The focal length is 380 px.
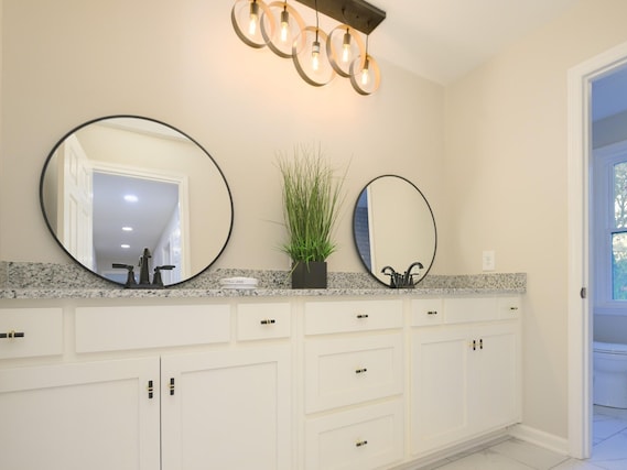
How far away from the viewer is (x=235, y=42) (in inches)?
79.3

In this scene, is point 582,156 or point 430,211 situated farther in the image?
point 430,211

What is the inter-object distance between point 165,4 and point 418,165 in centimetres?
179

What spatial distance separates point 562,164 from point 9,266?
2703 mm

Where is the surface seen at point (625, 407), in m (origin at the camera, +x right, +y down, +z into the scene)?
(2.29, 1.27, 2.81)

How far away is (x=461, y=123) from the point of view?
2743 mm

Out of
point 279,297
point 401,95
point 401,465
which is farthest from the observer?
point 401,95

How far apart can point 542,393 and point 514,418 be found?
219mm

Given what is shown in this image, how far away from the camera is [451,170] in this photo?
2787 mm

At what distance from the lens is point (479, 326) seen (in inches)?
83.0

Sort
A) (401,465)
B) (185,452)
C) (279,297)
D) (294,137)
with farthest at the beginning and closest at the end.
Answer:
(294,137) → (401,465) → (279,297) → (185,452)

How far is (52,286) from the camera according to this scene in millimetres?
1520

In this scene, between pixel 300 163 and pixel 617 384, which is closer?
pixel 300 163

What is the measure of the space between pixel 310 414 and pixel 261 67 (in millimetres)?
1738

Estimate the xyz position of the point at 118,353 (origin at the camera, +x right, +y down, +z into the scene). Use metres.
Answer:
(-0.62, 0.38, 1.21)

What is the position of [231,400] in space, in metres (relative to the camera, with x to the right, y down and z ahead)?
(-0.29, 0.59, 1.38)

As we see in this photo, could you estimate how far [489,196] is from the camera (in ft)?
8.29

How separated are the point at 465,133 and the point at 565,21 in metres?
0.81

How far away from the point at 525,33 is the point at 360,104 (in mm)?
1092

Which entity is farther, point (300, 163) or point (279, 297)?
point (300, 163)

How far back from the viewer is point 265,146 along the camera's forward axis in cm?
207

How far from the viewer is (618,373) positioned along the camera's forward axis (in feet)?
9.25

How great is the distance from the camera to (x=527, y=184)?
232 centimetres
